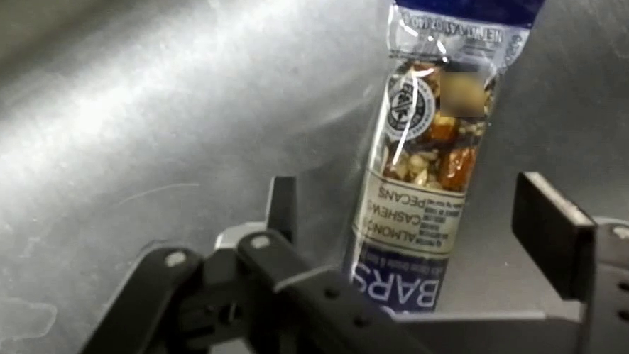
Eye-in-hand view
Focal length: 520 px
So how far away from us is the point at (x=414, y=157) in this picture? In inches, please. No need to be exact. Number only. Answer: 7
So how far away from us is the candy bar at (x=430, y=156) in this picture? In inches, please. No need to be exact. Number only. Answer: 7
So how far away from us is the point at (x=40, y=102) in this picture? In inches, please. No need to be exact. Number only. Answer: 7
So how far away from us is the point at (x=145, y=277) in this picture? In inches, please. No need to be exact. Number only. Answer: 4
